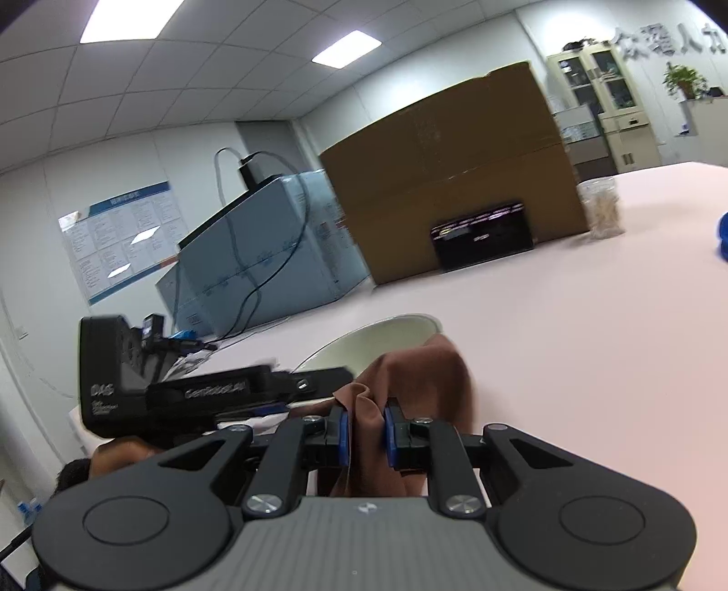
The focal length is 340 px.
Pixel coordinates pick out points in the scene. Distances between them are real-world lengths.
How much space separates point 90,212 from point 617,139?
5028 millimetres

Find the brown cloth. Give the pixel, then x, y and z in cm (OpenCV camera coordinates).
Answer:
(410, 382), at (1.9, 2.5, 14.3)

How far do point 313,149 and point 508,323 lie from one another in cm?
483.1

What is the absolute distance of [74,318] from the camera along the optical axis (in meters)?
1.909

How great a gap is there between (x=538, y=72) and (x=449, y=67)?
1.077 m

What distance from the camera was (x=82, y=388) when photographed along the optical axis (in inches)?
6.12

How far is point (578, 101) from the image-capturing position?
2448 mm

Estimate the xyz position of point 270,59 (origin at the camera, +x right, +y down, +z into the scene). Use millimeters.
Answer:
(-900, -2500, 2406)

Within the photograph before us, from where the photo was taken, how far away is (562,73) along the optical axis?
237.3 centimetres

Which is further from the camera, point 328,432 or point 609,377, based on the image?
point 609,377

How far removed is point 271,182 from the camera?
643 mm

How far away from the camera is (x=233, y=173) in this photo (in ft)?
10.996

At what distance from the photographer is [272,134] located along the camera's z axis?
12.820ft

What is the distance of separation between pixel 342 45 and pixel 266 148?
5.514ft

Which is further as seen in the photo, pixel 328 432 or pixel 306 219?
pixel 306 219

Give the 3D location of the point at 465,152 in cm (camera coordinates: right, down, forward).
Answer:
(16.2, -27.6, 48.2)

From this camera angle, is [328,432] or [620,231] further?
[620,231]

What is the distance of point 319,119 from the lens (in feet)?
13.729
